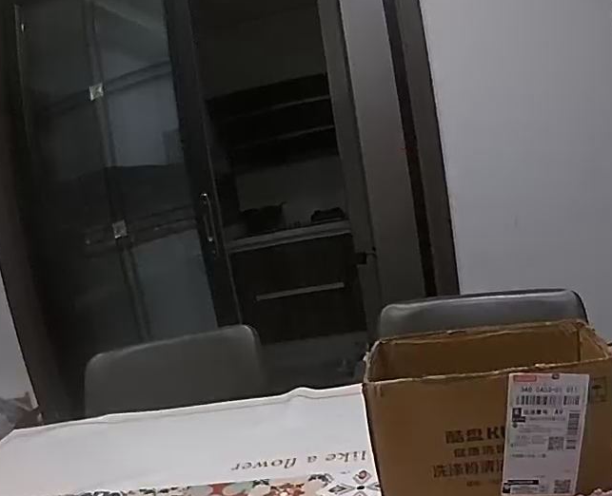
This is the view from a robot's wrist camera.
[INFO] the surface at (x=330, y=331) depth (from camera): 12.2 feet
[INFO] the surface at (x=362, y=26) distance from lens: 6.0 feet
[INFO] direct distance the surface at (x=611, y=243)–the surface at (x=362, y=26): 3.4 feet
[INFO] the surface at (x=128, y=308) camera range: 6.6 feet
